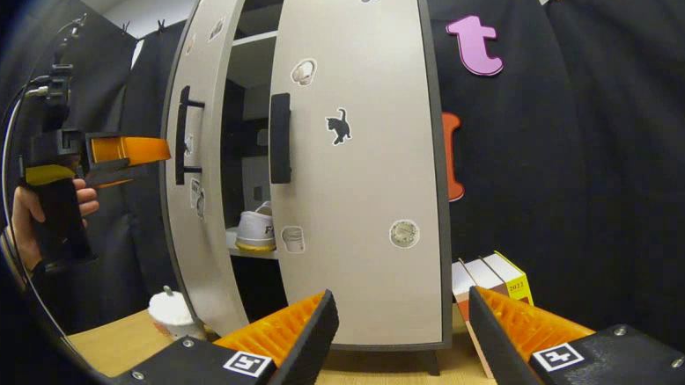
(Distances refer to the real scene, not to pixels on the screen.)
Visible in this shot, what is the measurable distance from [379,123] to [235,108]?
0.521m

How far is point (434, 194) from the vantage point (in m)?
0.376

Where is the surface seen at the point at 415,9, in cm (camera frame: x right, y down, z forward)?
(10.6, -34.1, 35.8)

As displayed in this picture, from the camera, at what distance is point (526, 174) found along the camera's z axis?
72.0 cm

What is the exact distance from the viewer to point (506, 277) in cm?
39.8

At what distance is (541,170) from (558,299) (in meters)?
0.522

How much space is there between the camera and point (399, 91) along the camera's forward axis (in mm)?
375

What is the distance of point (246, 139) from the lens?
2.548 ft

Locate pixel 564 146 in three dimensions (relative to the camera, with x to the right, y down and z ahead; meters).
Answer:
(0.699, -0.149, 0.677)

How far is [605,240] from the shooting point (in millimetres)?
560

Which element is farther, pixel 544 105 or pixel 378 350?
pixel 544 105

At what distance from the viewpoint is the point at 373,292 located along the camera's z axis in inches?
16.09

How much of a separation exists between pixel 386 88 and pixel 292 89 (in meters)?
0.147

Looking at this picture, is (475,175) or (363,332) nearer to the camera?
(363,332)

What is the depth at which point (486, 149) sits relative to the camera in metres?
0.751

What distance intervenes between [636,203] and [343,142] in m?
0.787

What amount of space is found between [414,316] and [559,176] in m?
0.690

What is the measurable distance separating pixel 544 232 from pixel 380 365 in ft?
2.133

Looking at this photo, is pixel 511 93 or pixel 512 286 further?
pixel 511 93

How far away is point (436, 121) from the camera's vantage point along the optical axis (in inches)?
14.47

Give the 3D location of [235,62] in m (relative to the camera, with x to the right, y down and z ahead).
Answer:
(-0.269, -0.330, 0.566)
